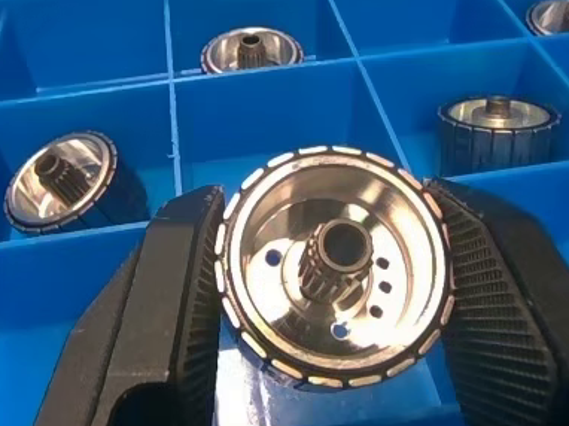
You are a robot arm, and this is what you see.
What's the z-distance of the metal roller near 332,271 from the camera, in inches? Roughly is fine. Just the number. 3
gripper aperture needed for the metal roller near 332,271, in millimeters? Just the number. 33
